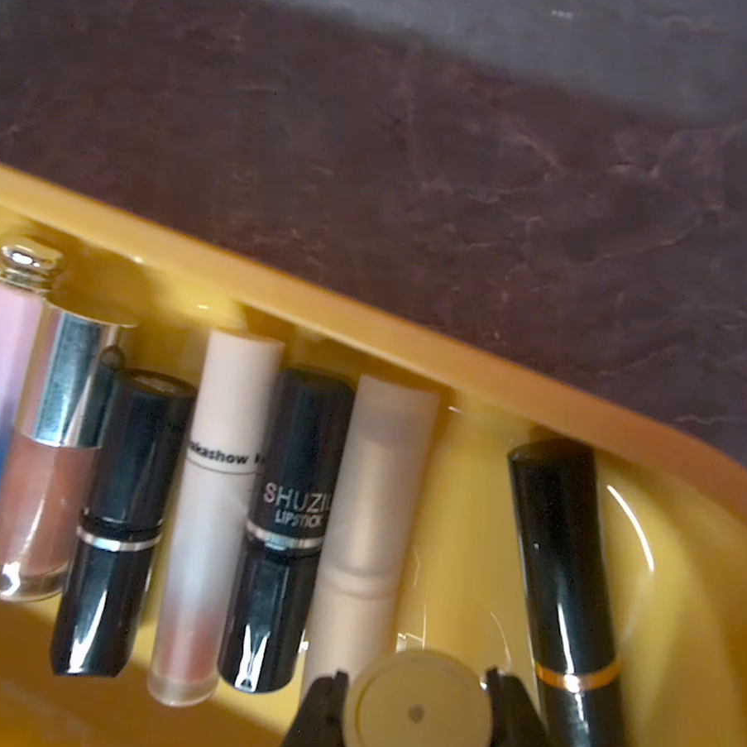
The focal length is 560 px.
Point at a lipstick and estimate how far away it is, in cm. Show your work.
Location: (553, 466)
Edge pixels: (529, 629), (611, 619)
Size in pixels = √((611 − 529)² + (629 − 619)²) = 83 px
Physical size ≈ 1.9 cm
Depth = focal length × physical size / size in pixels = 560 × 1.9 / 83 = 12.8 cm
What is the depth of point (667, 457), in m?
0.075
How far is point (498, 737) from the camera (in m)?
0.080
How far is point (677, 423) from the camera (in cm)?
13.8
